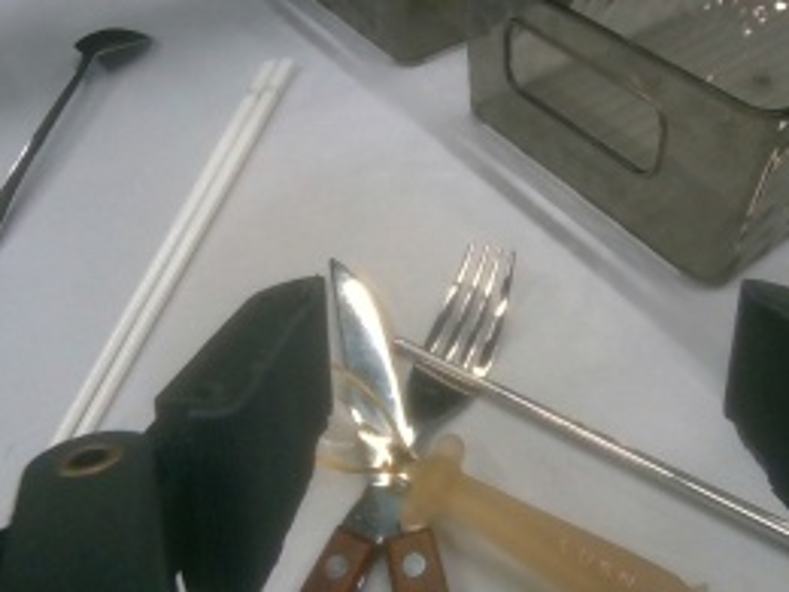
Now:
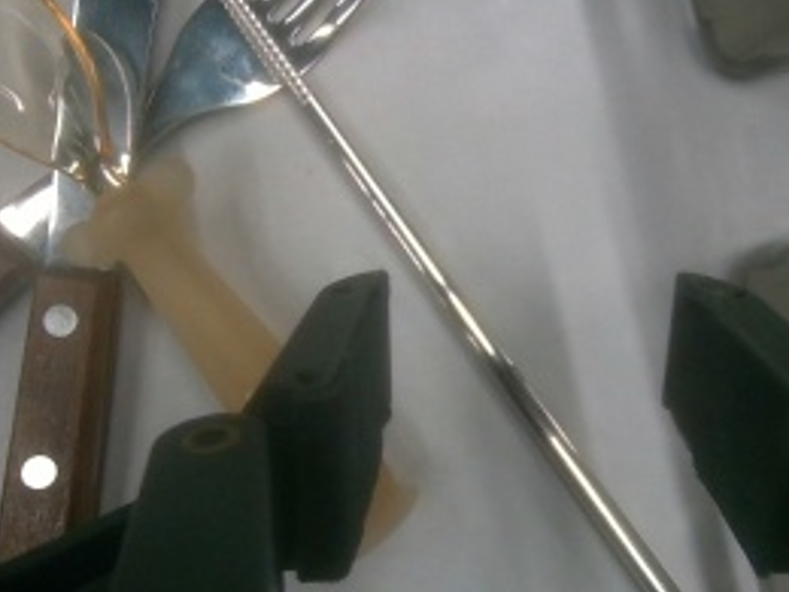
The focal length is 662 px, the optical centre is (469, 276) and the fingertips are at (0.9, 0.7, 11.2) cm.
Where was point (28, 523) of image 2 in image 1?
out of view
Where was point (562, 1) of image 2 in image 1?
[602, 291]
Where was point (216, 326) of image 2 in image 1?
[513, 531]
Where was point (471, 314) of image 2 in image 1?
[648, 460]
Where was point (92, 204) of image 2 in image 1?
[404, 487]
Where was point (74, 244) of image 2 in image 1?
[403, 513]
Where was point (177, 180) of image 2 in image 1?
[455, 443]
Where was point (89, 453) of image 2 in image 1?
out of view
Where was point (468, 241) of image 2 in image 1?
[624, 425]
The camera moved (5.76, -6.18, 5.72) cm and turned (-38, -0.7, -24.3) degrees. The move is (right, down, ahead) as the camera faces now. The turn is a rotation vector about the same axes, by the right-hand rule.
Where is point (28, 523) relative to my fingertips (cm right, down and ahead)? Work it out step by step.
Match in image 1: out of view, so can't triangulate
Estimated depth ~ 11.8 cm
Right of the camera = (x - centre x) * depth / focal length = (28 - 469) * 11.8 / 662 = -7.9 cm
Down from the camera = (y - centre y) * depth / focal length = (523 - 276) * 11.8 / 662 = 4.4 cm
Offset = (right, down, depth) - fingertips = (-7.9, 4.4, 11.8) - (0.9, 0.7, 11.2) = (-8.8, 3.7, 0.6) cm
Is that point where the fingertips would close? no
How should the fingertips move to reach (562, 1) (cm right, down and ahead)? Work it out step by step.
Match in image 1: (602, 291)
Lens distortion: small
With the camera's turn undone = (602, 291) rotated by (38, 0.7, 24.3) degrees = (724, -124)
Shift in x = 724 - 562 = 162 px
Pixels from centre = 724 - 469 = 255 px
Depth = (focal length * move right - pixels from centre * move ahead) / shift = (662 * 5.76 - 255 * 5.72) / 162 = (3813.12 - 1458.6) / 162 = 2354.52 / 162 = 14.5 cm
Right of the camera = (x - centre x) * depth / focal length = (562 - 469) * 14.5 / 662 = 2.0 cm
Down from the camera = (y - centre y) * depth / focal length = (1 - 276) * 14.5 / 662 = -6.0 cm
Offset = (right, down, depth) - fingertips = (2.0, -6.0, 14.5) - (0.9, 0.7, 11.2) = (1.1, -6.7, 3.3) cm
Is that point where the fingertips would close? no
